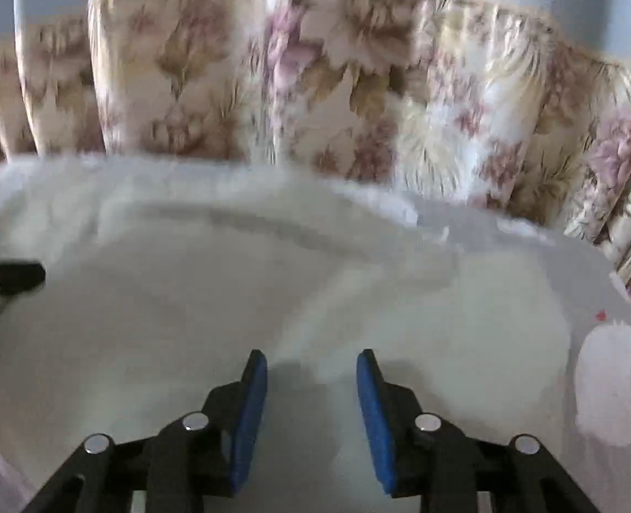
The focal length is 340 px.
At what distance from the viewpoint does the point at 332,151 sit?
43.9cm

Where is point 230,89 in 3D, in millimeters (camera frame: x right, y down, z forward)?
(-126, -252, 455)

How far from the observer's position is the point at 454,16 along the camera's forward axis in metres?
0.294

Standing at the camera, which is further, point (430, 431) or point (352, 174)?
point (352, 174)

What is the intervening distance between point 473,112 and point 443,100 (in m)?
0.044

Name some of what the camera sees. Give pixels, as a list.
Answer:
- white garment [255,283]

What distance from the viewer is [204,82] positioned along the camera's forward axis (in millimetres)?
432

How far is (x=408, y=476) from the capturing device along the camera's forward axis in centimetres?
6.5

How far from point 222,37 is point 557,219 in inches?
21.52

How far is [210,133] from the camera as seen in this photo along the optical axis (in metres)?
0.494

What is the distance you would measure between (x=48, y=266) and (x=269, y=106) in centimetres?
32.4

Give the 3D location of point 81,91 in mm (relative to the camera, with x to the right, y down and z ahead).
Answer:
(-421, -306, 451)

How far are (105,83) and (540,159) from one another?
2.098 ft

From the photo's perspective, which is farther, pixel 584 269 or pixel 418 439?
pixel 584 269

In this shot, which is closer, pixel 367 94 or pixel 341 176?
pixel 367 94

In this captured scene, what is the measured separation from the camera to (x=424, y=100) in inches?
15.20

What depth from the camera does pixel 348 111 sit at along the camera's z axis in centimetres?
40.9

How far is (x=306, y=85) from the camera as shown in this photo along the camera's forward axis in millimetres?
364
